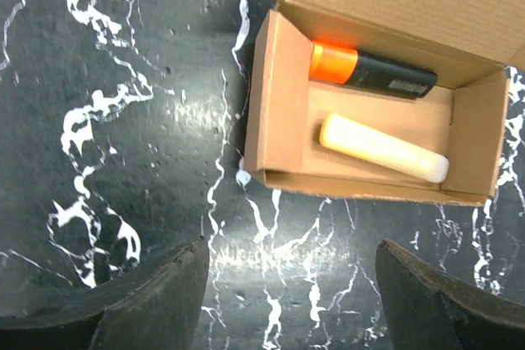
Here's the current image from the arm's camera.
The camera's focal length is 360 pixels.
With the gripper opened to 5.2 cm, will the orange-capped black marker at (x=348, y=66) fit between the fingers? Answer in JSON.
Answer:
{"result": true}
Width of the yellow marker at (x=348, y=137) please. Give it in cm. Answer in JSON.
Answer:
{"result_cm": 2.2}
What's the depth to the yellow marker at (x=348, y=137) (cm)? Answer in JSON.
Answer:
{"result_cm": 25.6}
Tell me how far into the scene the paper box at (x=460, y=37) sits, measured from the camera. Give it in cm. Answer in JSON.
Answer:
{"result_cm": 23.5}
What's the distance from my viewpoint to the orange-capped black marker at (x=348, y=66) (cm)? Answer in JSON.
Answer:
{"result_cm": 24.6}
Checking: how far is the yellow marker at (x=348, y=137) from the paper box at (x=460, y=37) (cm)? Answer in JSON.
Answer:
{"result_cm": 9.7}
